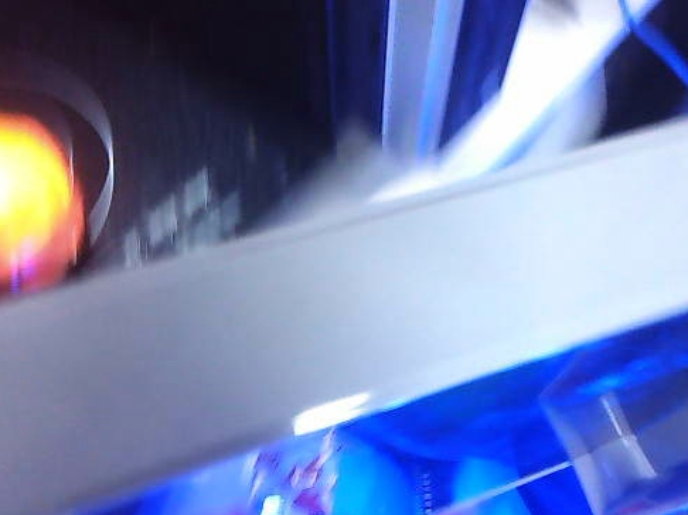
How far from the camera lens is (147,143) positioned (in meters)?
0.377

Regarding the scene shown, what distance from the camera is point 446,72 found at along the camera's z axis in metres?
0.335

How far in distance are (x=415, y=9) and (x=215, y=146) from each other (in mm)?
139

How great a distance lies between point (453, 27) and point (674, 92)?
0.469m

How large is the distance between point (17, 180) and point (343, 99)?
171mm

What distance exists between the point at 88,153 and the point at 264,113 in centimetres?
10.0

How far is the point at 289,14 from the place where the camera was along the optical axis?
314 millimetres

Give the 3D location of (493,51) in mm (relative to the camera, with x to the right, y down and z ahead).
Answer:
(84, -116, 361)

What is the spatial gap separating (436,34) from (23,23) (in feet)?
0.871

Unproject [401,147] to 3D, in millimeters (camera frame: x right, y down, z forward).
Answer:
(35, -68, 397)

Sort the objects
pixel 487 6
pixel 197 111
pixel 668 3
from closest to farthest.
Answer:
pixel 487 6 < pixel 197 111 < pixel 668 3

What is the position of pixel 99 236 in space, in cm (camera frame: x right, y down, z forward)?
(-12.8, -1.1, 35.0)

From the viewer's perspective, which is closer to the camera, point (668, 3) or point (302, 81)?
point (302, 81)

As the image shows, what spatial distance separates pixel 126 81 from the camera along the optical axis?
397 millimetres

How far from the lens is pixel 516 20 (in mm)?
359

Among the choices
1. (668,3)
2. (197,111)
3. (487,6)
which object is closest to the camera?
(487,6)

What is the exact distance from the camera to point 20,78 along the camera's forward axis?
399mm

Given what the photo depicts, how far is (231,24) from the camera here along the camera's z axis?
356mm

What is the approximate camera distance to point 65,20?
0.417 meters

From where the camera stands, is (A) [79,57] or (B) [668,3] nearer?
(A) [79,57]

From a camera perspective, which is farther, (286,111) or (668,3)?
(668,3)

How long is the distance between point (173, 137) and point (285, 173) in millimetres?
68

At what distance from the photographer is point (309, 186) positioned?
14.56 inches
